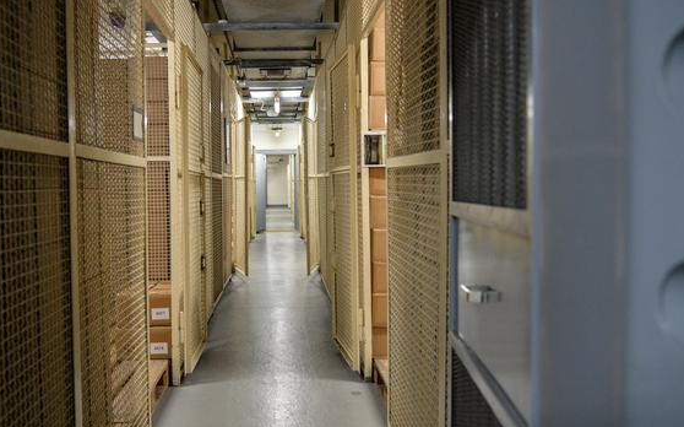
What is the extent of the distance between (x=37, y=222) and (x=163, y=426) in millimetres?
2154

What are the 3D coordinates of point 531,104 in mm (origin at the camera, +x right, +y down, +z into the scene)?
(280, -160, 1007)

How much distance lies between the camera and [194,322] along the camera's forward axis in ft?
16.6

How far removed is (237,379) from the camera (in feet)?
15.2

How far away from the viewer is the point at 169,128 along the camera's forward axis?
4.34 metres

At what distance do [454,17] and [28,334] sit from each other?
60.4 inches

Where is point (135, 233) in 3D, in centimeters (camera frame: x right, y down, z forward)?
(-100, 10, 318)

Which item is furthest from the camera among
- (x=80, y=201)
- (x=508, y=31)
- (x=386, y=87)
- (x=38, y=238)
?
(x=386, y=87)

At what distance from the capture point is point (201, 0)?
7.06m

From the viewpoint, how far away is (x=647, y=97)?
845 mm

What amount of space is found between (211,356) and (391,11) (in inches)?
127

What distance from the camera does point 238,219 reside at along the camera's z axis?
394 inches

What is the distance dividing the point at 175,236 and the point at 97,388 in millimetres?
2020

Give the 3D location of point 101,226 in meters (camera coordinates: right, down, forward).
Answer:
(-0.95, 0.05, 2.59)

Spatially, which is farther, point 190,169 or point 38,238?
point 190,169

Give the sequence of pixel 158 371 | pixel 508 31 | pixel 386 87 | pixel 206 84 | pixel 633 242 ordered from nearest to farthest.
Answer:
pixel 633 242 → pixel 508 31 → pixel 386 87 → pixel 158 371 → pixel 206 84

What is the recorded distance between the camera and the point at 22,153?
1815 millimetres

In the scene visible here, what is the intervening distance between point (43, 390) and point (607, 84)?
1.78 m

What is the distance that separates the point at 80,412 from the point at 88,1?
1.47 m

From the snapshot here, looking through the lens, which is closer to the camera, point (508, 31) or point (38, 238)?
point (508, 31)

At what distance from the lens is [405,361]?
3.08 meters

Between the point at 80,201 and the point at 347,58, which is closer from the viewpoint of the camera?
the point at 80,201

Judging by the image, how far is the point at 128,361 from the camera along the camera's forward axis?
3057 millimetres
